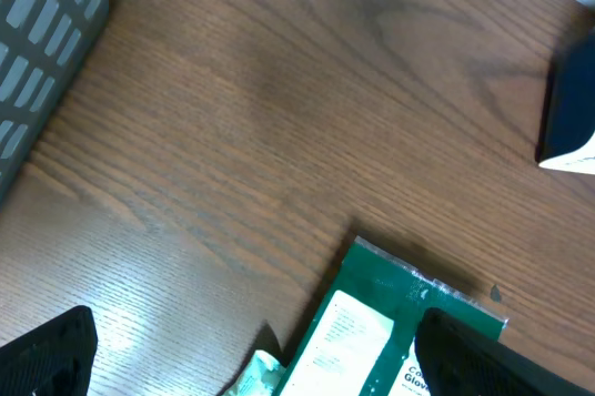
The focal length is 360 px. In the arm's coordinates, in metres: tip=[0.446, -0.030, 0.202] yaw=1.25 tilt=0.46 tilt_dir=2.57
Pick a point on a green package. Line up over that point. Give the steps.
Green package: at (355, 362)
Where the gripper would land: (222, 237)
Gap right in the picture ≈ 0.101 m
Gap up in the picture ≈ -0.092 m
Picture right, in the arm's axes = (cos(yaw), sin(yaw)) = (cos(1.25), sin(1.25)) = (0.315, 0.949)
Picture up, in the arm's axes = (-sin(yaw), cos(yaw)) = (-0.949, 0.315)
Move = gap right × picture right + gap up × picture up = 0.101 × (0.315, 0.949) + (-0.092) × (-0.949, 0.315) = (0.119, 0.067) m
Target = tip + move = (0.446, -0.030) + (0.119, 0.067) = (0.565, 0.037) m
Length of the move = √(0.119² + 0.067²) = 0.137 m
Lined up before the move (within 0.02 m)? 0.137 ≥ 0.02, so no
